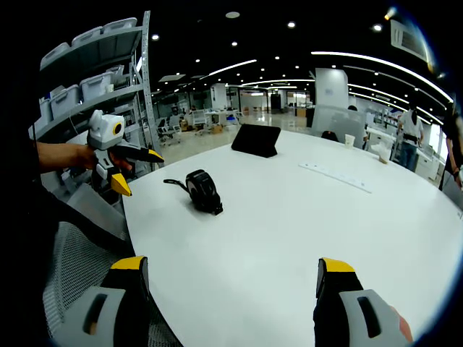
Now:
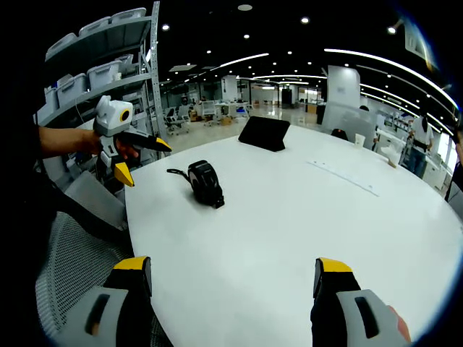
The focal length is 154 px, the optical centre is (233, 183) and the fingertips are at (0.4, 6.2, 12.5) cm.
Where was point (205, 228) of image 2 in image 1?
[204, 235]
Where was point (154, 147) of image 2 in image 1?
[147, 159]
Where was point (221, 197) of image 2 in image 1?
[220, 204]
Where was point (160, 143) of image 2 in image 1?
[152, 155]
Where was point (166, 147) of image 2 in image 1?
[159, 158]
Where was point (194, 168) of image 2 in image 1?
[192, 178]
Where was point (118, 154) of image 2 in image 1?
[113, 166]
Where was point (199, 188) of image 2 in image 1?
[197, 196]
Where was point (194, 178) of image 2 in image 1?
[192, 187]
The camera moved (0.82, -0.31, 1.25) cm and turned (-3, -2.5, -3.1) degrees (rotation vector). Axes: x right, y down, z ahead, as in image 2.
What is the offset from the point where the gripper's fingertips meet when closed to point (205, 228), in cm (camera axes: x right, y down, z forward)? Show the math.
Same point in image 1: (204, 235)
Lens distortion: small
With the camera's turn undone = (204, 235) rotated by (3, 2.5, 3.1) degrees = (209, 224)
Shift in x = 209 - 205 = 4 px, too small to triangulate
Estimated depth: about 28.1 cm
Right of the camera: about -5.4 cm
Down from the camera: about 8.6 cm
Offset = (right, down, depth) - fingertips = (-5.4, 8.6, 28.1) - (0.4, 6.2, 12.5) = (-5.8, 2.4, 15.6) cm
Would closing now pinch that exact spot? no
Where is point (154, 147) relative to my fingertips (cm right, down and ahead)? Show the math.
Same point in image 1: (147, 159)
Lens distortion: too large to triangulate
Estimated depth: about 28.0 cm
Right of the camera: about -16.2 cm
Down from the camera: about -7.4 cm
Offset = (right, down, depth) - fingertips = (-16.2, -7.4, 28.0) - (0.4, 6.2, 12.5) = (-16.6, -13.6, 15.5) cm
Would closing now pinch that exact spot? no
